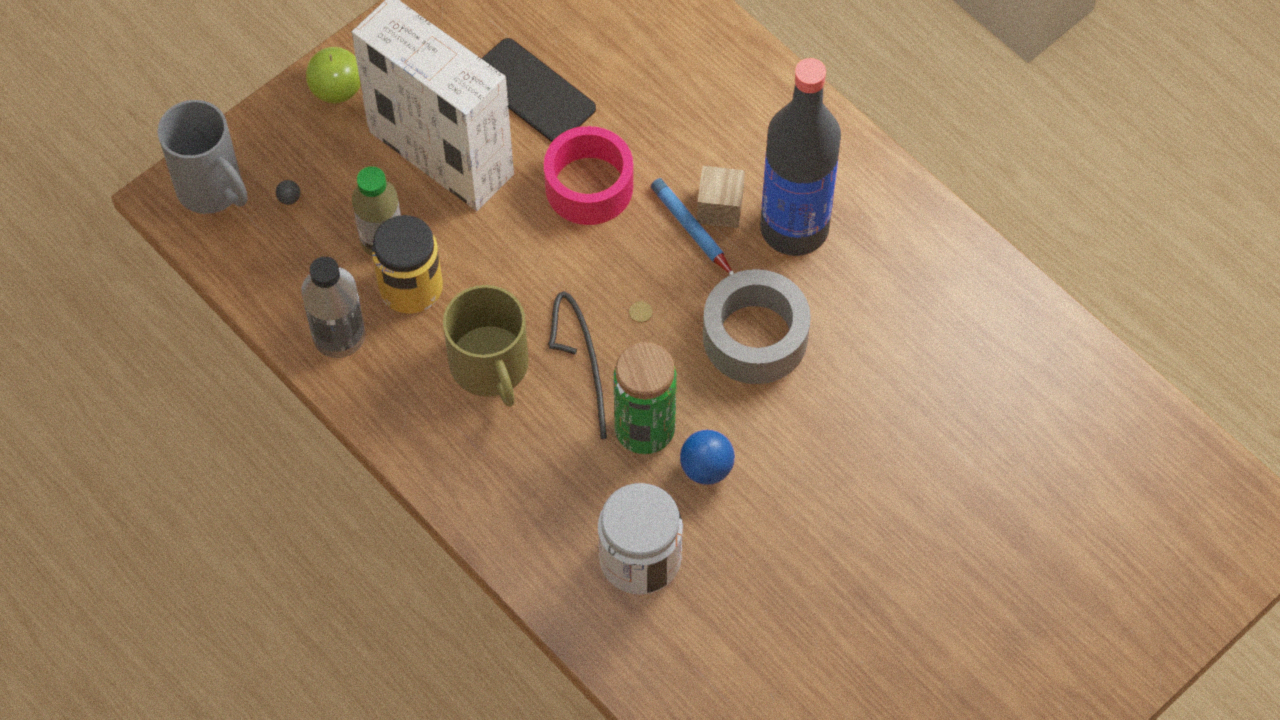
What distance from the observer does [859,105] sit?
3.831 m

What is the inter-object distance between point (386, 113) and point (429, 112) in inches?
3.93

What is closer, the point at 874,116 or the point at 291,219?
the point at 291,219

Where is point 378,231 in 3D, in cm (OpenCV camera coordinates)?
(-27.3, -13.4, 267.8)

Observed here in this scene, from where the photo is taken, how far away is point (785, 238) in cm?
275.3

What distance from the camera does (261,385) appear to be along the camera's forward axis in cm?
361.5

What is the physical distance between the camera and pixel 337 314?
8.670 feet

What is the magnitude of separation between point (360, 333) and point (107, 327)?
105.5cm

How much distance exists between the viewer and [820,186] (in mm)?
2663

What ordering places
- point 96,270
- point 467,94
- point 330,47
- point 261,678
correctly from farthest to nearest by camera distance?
point 96,270 > point 261,678 > point 330,47 > point 467,94

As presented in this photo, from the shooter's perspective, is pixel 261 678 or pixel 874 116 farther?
pixel 874 116

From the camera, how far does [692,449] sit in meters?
2.617

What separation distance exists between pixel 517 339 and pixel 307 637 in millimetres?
953

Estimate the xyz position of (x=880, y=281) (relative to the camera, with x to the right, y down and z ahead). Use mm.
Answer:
(260, -85, 2767)

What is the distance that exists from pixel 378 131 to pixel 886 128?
1.180 metres

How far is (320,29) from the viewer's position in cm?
389.6

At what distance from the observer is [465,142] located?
2.690 m

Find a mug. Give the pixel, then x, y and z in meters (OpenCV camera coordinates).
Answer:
(201, 157), at (-0.464, -0.214, 2.709)
